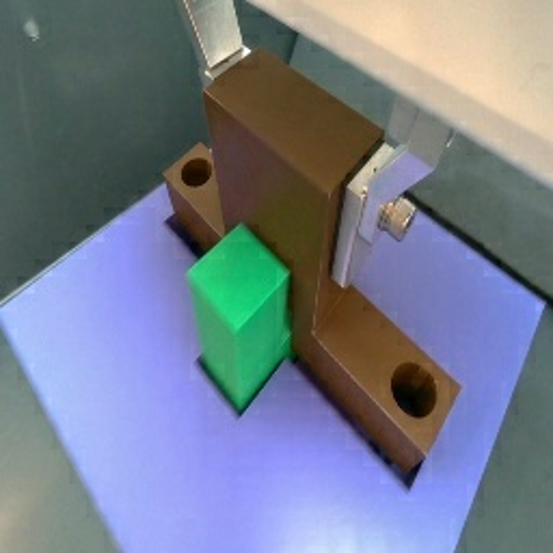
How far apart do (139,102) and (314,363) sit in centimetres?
22.6

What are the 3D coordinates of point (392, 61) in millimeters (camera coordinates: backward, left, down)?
(-71, -26, -34)

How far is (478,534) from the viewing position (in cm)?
19.3

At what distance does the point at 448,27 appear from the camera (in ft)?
0.203

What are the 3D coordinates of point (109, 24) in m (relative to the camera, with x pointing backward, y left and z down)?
(-0.250, 0.121, -0.142)

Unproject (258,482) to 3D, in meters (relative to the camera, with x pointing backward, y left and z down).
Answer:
(-0.150, 0.005, 0.069)

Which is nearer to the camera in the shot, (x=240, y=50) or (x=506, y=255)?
(x=240, y=50)

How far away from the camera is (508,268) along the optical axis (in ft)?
0.924

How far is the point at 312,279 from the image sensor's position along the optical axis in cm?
13.1

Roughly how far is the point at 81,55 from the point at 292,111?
209mm

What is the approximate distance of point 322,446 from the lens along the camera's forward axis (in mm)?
159

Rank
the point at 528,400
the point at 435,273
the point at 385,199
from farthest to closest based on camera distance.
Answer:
1. the point at 528,400
2. the point at 435,273
3. the point at 385,199

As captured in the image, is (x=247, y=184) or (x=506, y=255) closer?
(x=247, y=184)

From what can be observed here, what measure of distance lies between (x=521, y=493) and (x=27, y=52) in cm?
38.0

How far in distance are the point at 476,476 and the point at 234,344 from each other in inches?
4.85

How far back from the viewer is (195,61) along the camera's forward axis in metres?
0.307

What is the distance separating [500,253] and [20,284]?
38.9 centimetres

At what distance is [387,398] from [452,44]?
0.110m

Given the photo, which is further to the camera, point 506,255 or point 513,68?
point 506,255

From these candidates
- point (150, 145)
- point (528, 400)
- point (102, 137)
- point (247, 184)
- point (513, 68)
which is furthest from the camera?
point (150, 145)

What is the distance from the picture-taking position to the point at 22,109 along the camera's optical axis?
0.748 feet

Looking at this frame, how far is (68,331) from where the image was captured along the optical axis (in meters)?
0.180

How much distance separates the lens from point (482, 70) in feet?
0.200
